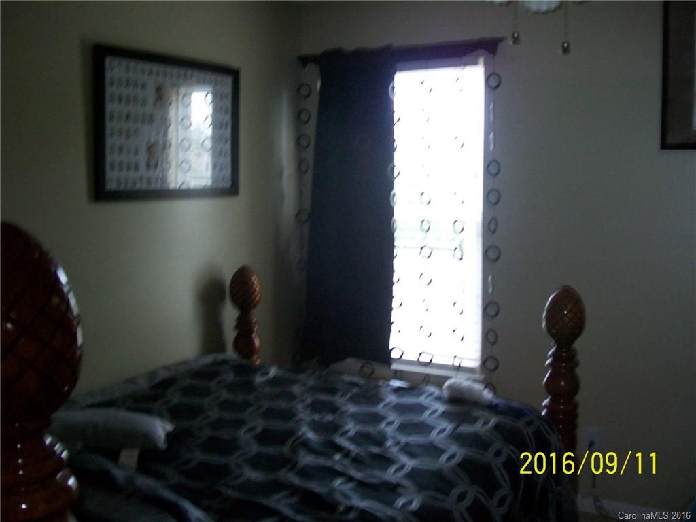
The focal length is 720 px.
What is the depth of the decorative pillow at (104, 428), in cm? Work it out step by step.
Edges: (50, 425), (171, 430)
Actual span ≈ 31.2 cm
Span in the image = √((171 - 50)² + (430 - 425)²) = 121 px
Depth = focal length × actual span / span in the image = 720 × 31.2 / 121 = 185.7 cm
